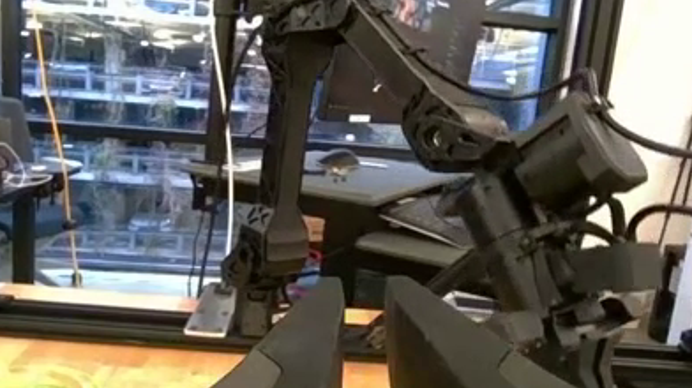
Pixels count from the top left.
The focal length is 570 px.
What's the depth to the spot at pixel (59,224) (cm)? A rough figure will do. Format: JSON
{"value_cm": 228}
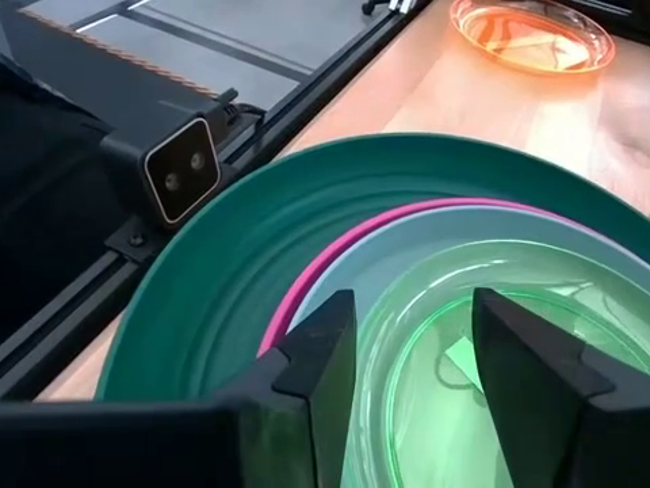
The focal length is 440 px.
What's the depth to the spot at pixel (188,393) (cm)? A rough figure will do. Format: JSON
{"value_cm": 16}
